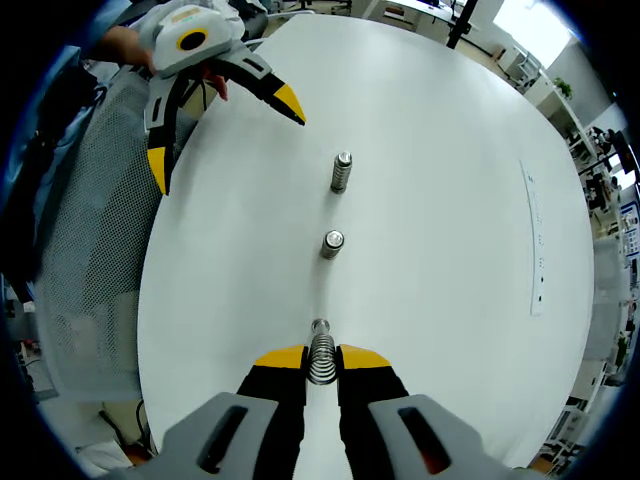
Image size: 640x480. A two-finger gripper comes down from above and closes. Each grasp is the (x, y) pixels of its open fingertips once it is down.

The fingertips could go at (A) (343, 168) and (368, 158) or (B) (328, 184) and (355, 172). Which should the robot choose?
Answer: B

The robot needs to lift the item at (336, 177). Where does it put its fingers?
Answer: [[321, 171], [359, 181]]

